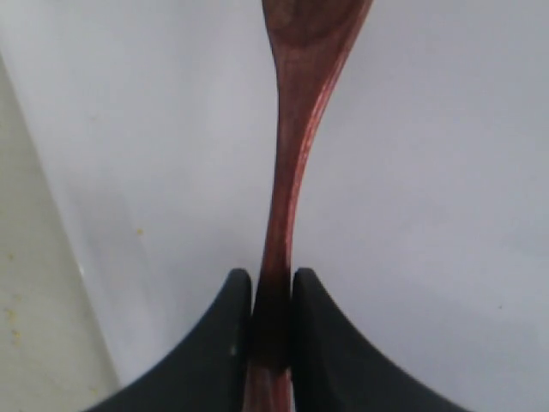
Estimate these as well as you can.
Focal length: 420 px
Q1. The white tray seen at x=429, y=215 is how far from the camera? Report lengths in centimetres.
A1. approximately 13.1 centimetres

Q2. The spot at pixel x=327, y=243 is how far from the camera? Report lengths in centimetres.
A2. approximately 13.8 centimetres

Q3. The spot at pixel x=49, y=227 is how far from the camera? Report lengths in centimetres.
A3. approximately 16.4 centimetres

